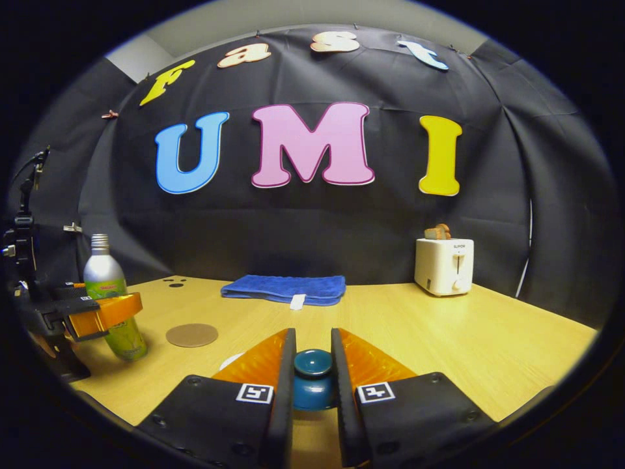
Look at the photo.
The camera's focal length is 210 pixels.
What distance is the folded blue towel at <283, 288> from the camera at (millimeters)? 594 millimeters from the camera.
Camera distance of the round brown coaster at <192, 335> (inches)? Approximately 11.3 inches.
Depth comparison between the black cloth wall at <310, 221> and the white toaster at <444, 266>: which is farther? The farther one is the black cloth wall.
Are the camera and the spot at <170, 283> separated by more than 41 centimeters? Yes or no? yes
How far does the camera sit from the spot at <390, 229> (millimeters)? That's 655 millimeters.
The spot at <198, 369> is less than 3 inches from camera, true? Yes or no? no
